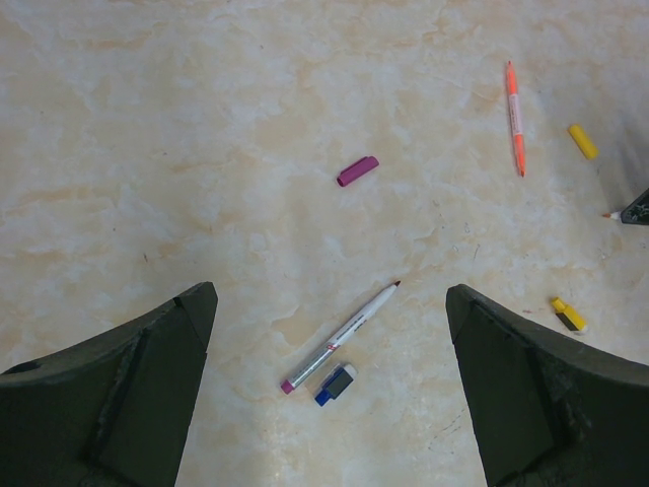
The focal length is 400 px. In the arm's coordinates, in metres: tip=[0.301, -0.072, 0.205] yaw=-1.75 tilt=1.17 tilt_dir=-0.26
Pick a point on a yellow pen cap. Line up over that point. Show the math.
Yellow pen cap: at (582, 141)
Spot straight below the gripper: (293, 332)
Gap right in the image ≈ 0.309 m
Gap up in the image ≈ 0.208 m
Image right, in the arm's axes = (cos(yaw), sin(yaw)) = (cos(-1.75), sin(-1.75)) = (-0.178, -0.984)
Image up, in the arm's axes = (-sin(yaw), cos(yaw)) = (0.984, -0.178)
Move = gap right × image right + gap up × image up = 0.309 × (-0.178, -0.984) + 0.208 × (0.984, -0.178) = (0.150, -0.341) m
Goal = tip + move = (0.301, -0.072) + (0.150, -0.341) = (0.451, -0.413) m
Length of the move = √(0.150² + (-0.341)²) = 0.373 m
Already lined up (within 0.02 m)? 0.373 ≥ 0.02, so no
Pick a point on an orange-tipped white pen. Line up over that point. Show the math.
Orange-tipped white pen: at (512, 86)
Spot straight below the gripper: (293, 332)
Gap right in the image ≈ 0.229 m
Gap up in the image ≈ 0.265 m
Image right, in the arm's axes = (cos(yaw), sin(yaw)) = (cos(-1.75), sin(-1.75)) = (-0.178, -0.984)
Image up, in the arm's axes = (-sin(yaw), cos(yaw)) = (0.984, -0.178)
Move = gap right × image right + gap up × image up = 0.229 × (-0.178, -0.984) + 0.265 × (0.984, -0.178) = (0.220, -0.273) m
Goal = tip + move = (0.301, -0.072) + (0.220, -0.273) = (0.521, -0.345) m
Length of the move = √(0.220² + (-0.273)²) = 0.351 m
Already lined up (within 0.02 m)? 0.351 ≥ 0.02, so no
